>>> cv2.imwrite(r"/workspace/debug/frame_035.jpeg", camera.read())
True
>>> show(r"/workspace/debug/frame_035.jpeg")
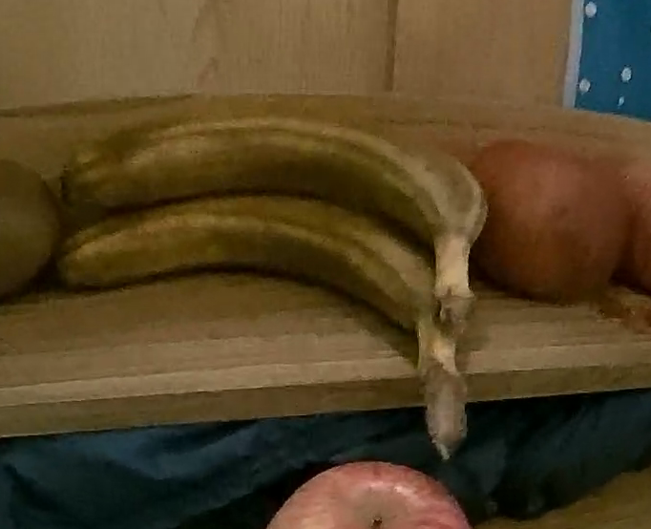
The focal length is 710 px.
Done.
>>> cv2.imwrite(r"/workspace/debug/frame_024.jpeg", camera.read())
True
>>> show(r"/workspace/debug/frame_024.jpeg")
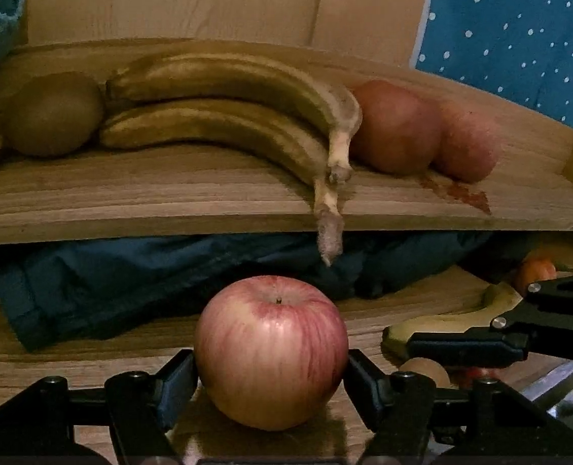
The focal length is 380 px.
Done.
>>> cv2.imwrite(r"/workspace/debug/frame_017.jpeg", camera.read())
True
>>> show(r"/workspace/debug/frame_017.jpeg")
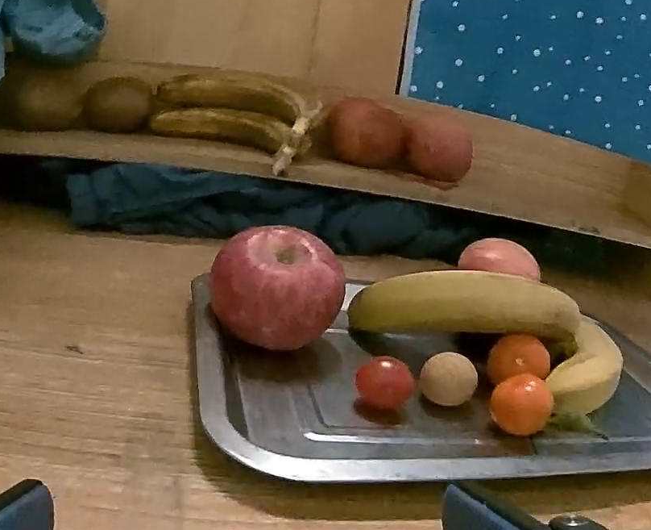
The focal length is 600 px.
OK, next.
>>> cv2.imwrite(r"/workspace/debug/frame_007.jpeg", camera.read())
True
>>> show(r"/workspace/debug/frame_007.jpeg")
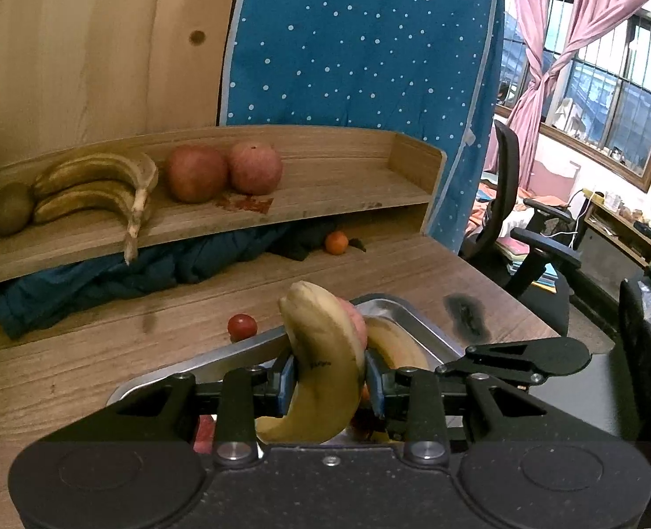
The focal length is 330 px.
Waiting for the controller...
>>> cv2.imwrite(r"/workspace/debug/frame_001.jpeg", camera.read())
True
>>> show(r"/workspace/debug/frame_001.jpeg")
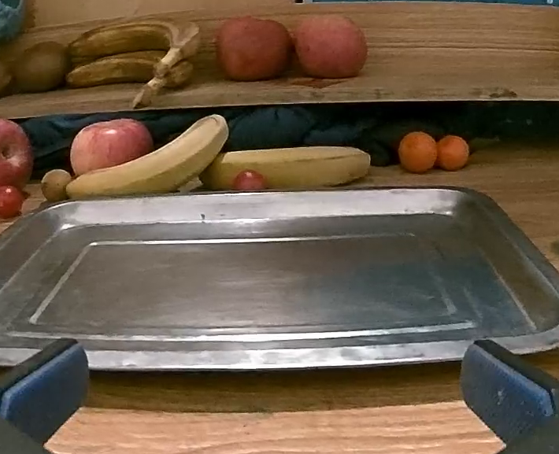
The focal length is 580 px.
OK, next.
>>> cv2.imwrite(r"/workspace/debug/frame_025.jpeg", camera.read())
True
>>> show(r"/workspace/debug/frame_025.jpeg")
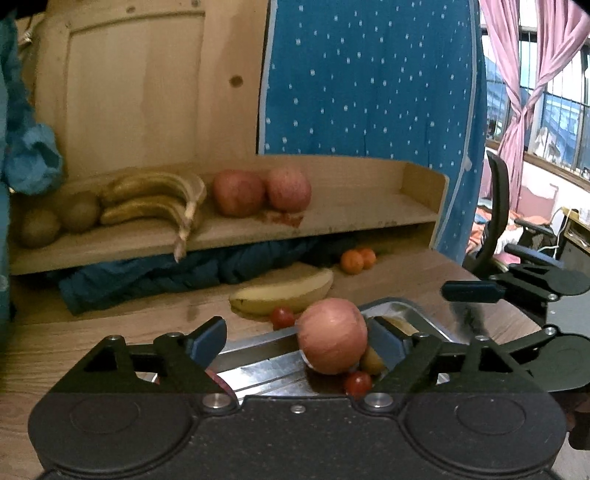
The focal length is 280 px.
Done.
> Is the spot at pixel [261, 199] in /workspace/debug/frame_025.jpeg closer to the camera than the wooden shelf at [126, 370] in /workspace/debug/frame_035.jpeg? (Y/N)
N.
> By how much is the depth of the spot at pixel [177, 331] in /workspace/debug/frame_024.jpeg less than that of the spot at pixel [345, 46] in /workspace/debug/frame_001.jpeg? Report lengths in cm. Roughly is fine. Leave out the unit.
29
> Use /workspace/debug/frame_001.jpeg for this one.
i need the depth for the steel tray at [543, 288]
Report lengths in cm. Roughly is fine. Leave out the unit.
24
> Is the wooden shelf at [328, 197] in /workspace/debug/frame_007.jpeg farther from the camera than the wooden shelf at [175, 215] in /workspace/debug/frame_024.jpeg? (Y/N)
Y.
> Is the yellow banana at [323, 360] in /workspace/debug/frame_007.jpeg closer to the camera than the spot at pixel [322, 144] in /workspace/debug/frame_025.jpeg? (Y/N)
Y.
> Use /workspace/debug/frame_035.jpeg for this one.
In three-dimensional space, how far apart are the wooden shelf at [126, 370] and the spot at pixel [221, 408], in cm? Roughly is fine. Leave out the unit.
3
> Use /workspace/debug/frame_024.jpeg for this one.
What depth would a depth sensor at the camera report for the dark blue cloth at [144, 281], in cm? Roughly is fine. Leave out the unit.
17
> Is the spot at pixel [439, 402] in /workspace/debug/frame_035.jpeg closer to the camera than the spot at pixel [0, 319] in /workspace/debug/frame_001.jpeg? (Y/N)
Y.
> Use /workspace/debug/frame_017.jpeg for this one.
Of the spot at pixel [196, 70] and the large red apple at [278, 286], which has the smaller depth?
large red apple at [278, 286]
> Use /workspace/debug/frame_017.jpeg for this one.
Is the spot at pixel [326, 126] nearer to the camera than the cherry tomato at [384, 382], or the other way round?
cherry tomato at [384, 382]
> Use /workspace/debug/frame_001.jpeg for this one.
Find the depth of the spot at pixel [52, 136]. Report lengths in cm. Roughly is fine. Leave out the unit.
48
